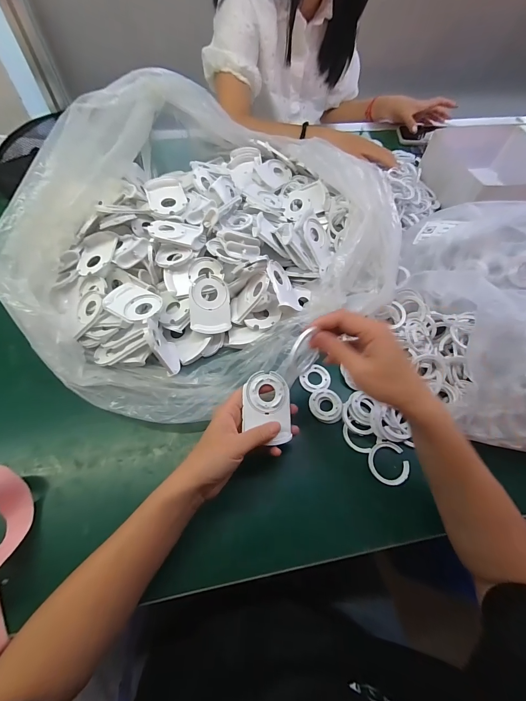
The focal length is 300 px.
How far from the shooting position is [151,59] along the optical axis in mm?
1251

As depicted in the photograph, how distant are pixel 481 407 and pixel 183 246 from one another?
47.0cm

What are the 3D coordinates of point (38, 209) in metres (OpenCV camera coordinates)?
(-0.301, -0.190, 0.408)

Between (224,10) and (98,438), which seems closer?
(98,438)

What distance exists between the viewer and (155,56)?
125.0cm

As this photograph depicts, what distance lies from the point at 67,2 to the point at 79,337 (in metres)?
1.422

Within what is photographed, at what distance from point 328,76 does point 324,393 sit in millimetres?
893

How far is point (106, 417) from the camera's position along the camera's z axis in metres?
0.403

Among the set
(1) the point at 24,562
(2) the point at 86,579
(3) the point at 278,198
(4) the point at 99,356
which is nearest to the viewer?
(2) the point at 86,579

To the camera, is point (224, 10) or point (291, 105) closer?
point (224, 10)

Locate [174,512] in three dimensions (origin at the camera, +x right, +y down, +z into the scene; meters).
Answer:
(-0.085, 0.155, 0.290)

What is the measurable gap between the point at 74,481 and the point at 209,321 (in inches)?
10.18

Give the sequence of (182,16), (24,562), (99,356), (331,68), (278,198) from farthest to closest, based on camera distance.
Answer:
(182,16) → (331,68) → (278,198) → (99,356) → (24,562)

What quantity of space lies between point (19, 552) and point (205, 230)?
18.06 inches

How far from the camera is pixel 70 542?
0.328 metres

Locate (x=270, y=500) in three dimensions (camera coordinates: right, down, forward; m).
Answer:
(0.009, 0.180, 0.365)

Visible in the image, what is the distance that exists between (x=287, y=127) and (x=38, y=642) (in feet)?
3.224

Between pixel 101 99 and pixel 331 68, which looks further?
pixel 331 68

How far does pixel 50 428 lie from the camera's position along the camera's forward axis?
396 millimetres

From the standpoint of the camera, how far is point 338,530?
36.1 centimetres

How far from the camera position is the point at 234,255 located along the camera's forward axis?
45.1 cm

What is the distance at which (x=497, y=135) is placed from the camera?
687 mm

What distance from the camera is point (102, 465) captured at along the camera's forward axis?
0.371m
